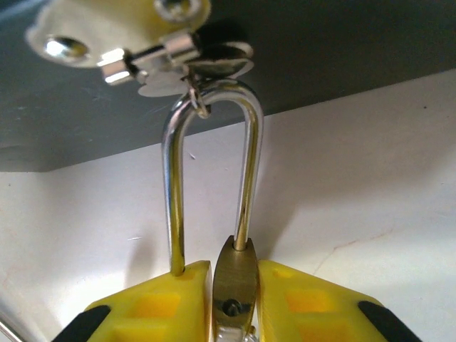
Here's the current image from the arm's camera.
**Question:** Which vertical way does the arm shift, in its camera's picture, to aim straight at the box at pixel column 342, row 35?
**Answer:** up

**Question:** whats the distance to the padlock at pixel column 236, row 274 from the gripper fingers
(Unit: centimetres)
**Answer:** 0.9

**Question:** Determine the left-right offset of the box at pixel column 342, row 35 from the fingertips. (Unit: centimetres) Positive means left.
**Answer:** -1.9

